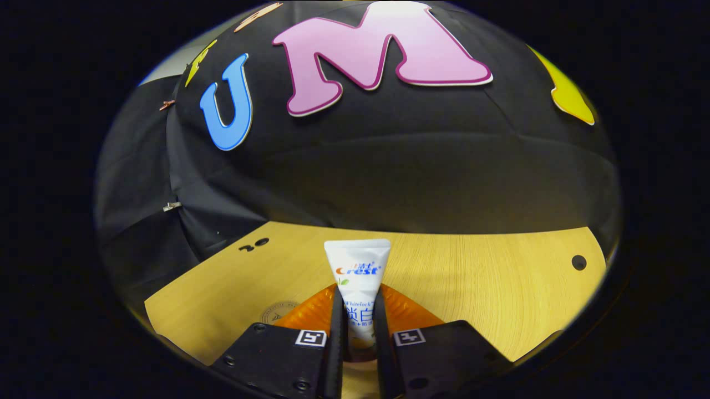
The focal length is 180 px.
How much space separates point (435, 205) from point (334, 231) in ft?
0.91

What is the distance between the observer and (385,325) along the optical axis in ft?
0.24

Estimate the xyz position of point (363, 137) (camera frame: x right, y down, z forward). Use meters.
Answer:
(0.012, -0.126, 0.277)

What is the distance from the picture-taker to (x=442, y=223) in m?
0.33

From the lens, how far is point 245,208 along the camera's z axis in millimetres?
603

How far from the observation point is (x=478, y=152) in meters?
0.22

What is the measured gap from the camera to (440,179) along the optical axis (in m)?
0.27

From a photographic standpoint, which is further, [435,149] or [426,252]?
[426,252]

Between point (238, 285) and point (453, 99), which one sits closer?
point (453, 99)

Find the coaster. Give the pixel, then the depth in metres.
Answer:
(277,312), 0.236 metres

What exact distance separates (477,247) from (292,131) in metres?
0.45

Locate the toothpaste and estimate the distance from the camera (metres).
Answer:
(358, 277), 0.102 metres

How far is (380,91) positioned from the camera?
0.716ft

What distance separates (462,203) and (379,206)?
0.17 m

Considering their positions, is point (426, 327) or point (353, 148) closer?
point (426, 327)

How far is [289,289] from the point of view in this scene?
294 millimetres

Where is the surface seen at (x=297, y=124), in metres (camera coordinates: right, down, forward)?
(-0.114, -0.175, 0.303)

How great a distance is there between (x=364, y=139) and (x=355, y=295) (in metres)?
0.26

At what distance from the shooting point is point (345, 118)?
26.5 cm
